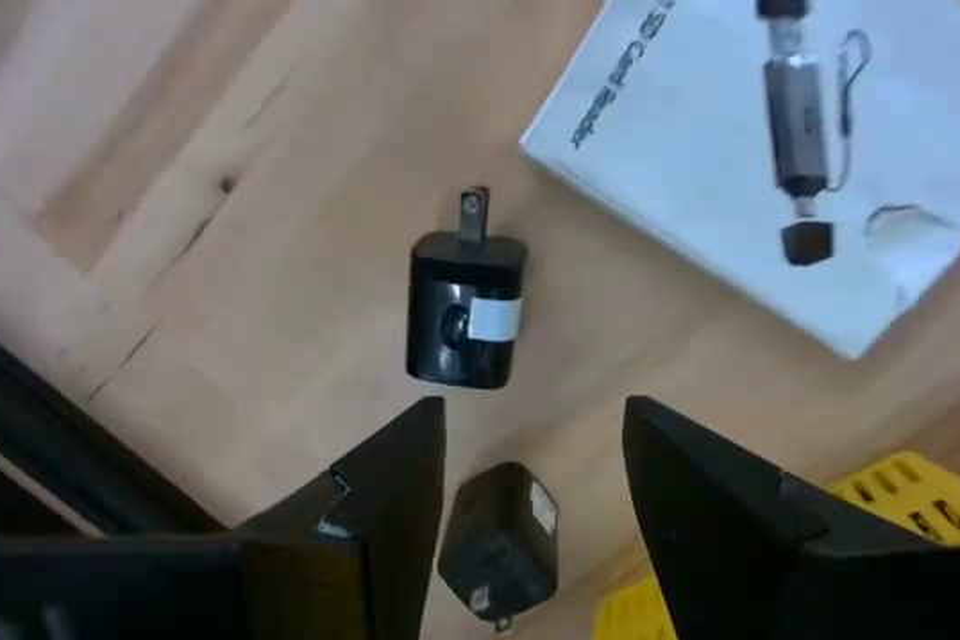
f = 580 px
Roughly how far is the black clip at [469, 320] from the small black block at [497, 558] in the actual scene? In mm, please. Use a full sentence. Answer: The black clip at [469, 320] and the small black block at [497, 558] sit about 78 mm from each other.
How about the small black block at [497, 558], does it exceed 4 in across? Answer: Nope.
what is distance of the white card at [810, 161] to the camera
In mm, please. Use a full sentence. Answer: The estimated depth of the white card at [810, 161] from the camera is 152 mm.
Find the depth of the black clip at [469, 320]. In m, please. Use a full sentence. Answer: The camera sees the black clip at [469, 320] at a depth of 0.160 m.
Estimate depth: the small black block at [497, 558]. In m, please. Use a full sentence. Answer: Along the camera's viewing axis, the small black block at [497, 558] is 0.182 m out.
